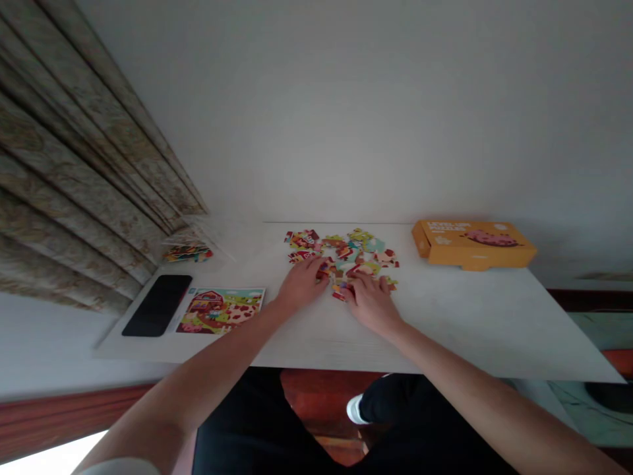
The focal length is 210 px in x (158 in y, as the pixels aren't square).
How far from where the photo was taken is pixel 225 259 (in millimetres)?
487

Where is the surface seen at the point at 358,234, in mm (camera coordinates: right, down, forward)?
(120, -12, 587)

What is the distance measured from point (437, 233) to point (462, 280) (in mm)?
153

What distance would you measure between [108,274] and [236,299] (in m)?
0.237

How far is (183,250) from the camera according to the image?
52.5 centimetres

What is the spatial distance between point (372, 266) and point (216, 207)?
484 mm

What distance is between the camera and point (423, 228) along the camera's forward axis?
528 millimetres

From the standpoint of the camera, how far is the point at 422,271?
493 mm

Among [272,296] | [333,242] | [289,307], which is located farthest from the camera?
[333,242]

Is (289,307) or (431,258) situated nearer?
(289,307)

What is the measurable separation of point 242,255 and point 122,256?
0.733 ft

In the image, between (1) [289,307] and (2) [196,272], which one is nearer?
(1) [289,307]

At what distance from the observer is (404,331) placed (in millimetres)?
352

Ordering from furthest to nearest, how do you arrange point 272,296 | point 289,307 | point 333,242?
1. point 333,242
2. point 272,296
3. point 289,307

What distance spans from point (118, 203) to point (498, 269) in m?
0.826

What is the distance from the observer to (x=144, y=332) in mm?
394

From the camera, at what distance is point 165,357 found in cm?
35.6

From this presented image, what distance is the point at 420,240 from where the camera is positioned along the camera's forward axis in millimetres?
531

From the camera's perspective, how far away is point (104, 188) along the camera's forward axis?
0.344m

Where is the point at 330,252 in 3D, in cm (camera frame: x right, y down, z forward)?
(3.6, 5.3, 53.6)

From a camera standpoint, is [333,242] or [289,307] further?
[333,242]

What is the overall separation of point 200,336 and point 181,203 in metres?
0.437

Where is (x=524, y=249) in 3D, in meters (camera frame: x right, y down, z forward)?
(0.471, 0.037, 0.478)
